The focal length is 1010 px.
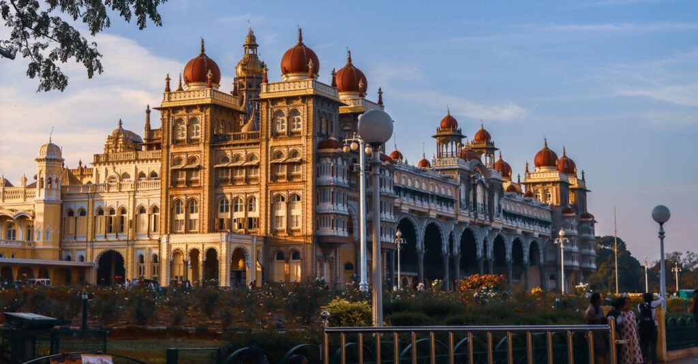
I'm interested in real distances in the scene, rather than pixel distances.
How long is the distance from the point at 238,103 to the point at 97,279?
17827 mm

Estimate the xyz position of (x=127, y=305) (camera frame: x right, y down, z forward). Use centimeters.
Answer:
(-747, 414, 3400)

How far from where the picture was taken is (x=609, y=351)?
13.5 m

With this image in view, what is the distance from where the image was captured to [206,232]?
232 feet

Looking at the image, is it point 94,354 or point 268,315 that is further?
point 268,315

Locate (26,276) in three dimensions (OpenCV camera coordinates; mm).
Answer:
(-22893, 6710, 71812)

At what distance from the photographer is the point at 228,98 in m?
75.4

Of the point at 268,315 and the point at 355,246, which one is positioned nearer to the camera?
the point at 268,315

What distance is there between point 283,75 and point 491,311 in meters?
43.1

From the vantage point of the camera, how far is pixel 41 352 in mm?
15594

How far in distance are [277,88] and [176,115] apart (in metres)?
8.61

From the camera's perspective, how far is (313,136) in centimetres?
6856

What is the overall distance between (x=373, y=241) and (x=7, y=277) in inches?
2300

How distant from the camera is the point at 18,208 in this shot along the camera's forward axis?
77.9m

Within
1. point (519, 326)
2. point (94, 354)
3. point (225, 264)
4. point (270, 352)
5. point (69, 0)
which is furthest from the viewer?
point (225, 264)

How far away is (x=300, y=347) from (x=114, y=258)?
66081 mm

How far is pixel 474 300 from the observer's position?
42.6 meters

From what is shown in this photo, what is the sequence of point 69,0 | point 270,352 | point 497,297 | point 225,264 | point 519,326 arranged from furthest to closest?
point 225,264, point 497,297, point 69,0, point 270,352, point 519,326

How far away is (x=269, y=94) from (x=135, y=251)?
1582 cm

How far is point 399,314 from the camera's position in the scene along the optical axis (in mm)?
27953

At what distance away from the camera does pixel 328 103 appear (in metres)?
71.1

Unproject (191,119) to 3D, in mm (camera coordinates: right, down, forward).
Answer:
(-11509, -4549, 73688)

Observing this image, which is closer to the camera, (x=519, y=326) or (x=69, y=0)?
(x=519, y=326)
